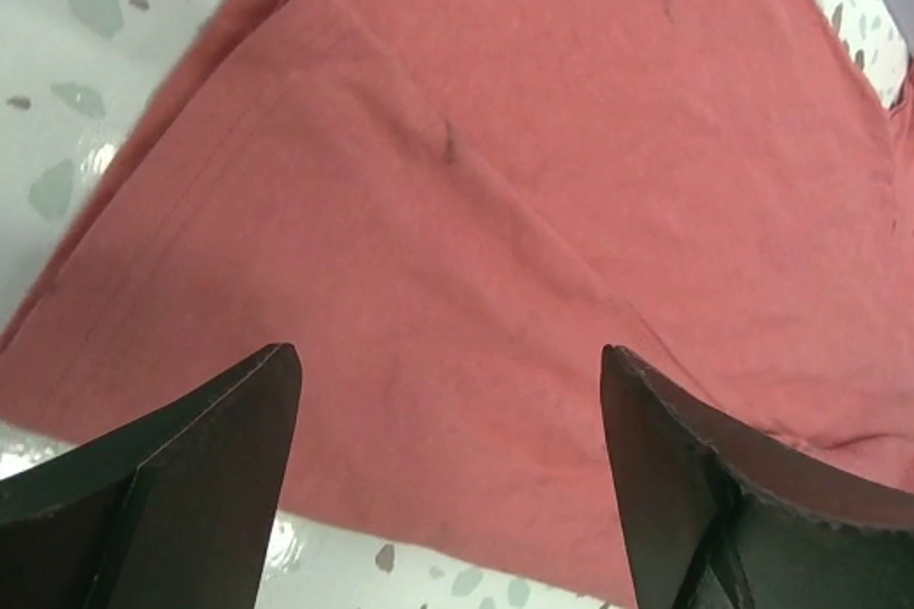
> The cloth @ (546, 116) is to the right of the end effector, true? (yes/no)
Yes
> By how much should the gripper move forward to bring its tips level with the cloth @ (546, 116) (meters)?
Approximately 0.150 meters
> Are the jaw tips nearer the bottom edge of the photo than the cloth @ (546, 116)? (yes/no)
Yes
